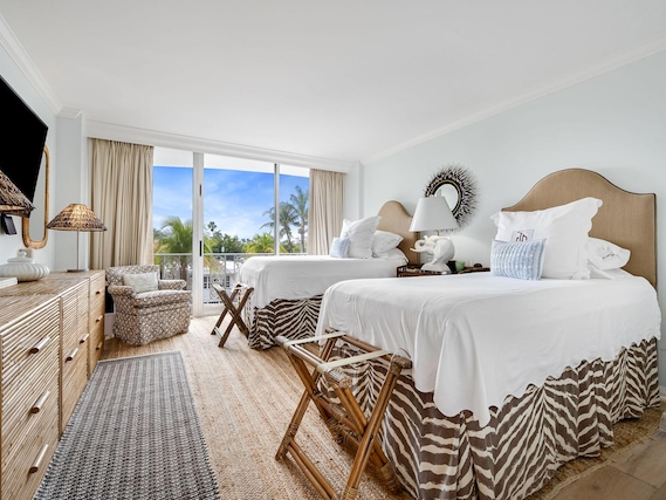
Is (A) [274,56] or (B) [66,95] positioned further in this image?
(B) [66,95]

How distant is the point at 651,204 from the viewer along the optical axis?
2.32 meters

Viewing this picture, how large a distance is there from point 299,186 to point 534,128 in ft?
12.9

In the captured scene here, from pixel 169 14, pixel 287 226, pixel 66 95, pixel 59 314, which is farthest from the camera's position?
pixel 287 226

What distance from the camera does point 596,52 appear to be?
8.08 ft

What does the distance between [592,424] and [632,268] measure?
1302mm

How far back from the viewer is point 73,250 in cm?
350

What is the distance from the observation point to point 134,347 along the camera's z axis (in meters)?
3.33

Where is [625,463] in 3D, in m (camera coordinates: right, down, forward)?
(1.41, 1.03, 1.67)

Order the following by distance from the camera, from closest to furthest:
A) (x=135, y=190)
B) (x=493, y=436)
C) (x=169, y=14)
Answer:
(x=493, y=436) → (x=169, y=14) → (x=135, y=190)

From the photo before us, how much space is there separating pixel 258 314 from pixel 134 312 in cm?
127

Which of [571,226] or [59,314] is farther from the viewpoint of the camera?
[571,226]

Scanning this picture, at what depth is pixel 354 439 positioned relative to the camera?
4.87ft

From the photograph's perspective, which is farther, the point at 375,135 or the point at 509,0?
the point at 375,135

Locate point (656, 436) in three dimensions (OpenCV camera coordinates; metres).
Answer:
(1.77, 1.02, 1.89)

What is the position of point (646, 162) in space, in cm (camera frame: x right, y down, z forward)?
(218, -61, 240)

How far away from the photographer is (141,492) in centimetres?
140

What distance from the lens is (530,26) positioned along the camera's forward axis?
7.10 ft

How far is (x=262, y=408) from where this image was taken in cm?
217

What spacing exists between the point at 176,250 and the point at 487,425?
5461 millimetres

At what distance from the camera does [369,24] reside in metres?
2.13

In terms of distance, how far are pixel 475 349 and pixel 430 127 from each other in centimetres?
328

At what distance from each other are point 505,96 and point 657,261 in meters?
1.82
